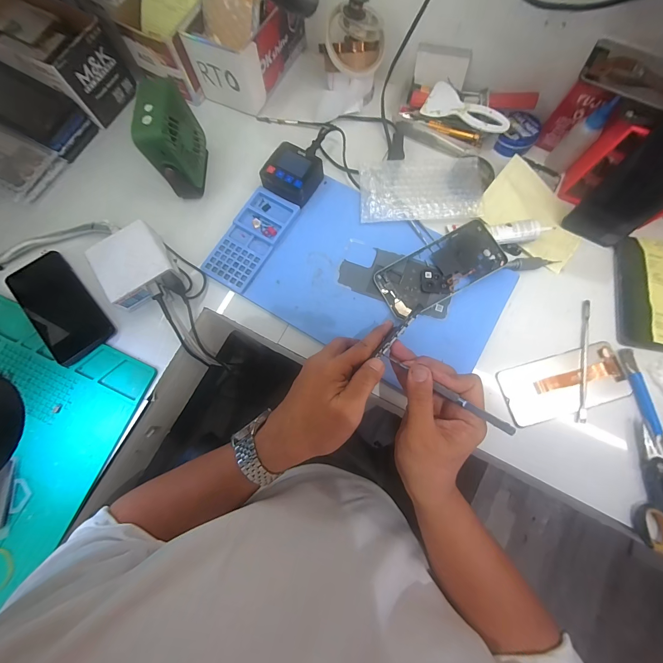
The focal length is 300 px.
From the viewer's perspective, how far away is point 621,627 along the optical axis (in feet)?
3.183

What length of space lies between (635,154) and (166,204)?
0.608m

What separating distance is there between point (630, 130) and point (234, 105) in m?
0.532

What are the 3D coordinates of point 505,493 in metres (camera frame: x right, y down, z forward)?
(0.608, 0.567, 1.061)

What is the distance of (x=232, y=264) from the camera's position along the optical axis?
16.31 inches

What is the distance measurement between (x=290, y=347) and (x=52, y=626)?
291mm

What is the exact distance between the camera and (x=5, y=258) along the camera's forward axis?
416 mm

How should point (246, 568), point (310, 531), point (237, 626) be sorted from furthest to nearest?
point (310, 531) → point (246, 568) → point (237, 626)

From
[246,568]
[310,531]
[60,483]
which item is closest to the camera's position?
[246,568]

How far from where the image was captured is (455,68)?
45.3 centimetres

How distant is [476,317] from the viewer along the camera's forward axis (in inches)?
15.75

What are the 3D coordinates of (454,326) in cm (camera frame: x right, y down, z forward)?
(16.2, -0.7, 39.9)

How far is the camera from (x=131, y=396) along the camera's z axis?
0.383 m

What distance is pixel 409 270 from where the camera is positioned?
16.37 inches

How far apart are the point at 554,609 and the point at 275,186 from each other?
4.864ft

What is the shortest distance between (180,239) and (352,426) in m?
0.368

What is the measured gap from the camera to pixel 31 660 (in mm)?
161

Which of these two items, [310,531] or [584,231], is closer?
[310,531]

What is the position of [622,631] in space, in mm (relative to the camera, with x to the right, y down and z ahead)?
(929, 955, 968)

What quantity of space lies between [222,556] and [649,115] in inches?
24.17

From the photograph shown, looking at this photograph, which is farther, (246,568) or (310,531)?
(310,531)

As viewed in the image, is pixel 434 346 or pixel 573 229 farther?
pixel 573 229

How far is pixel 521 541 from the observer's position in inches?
40.46
